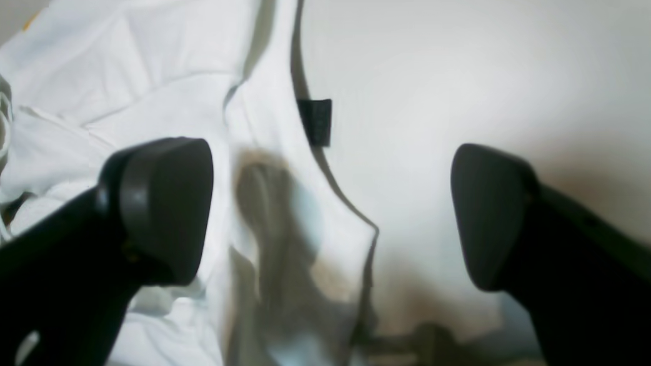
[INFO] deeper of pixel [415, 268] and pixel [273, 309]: Pixel [273, 309]
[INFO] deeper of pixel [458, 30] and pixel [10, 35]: Pixel [10, 35]
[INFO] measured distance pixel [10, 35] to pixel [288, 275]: 11.6 inches
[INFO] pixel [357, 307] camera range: 5.3 inches
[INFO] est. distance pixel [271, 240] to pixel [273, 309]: 1.2 inches
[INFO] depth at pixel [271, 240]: 6.0 inches
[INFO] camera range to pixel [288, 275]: 5.9 inches
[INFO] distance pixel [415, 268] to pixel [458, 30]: 3.4 inches
